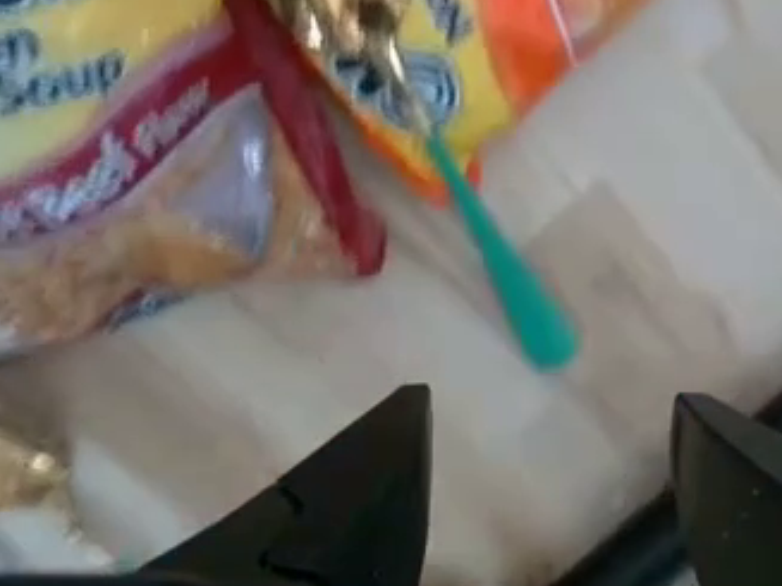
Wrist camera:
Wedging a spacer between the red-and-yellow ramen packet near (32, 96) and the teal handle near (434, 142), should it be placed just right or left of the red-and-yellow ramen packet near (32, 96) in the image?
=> right
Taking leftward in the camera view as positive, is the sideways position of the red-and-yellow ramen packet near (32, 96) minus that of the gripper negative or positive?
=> positive
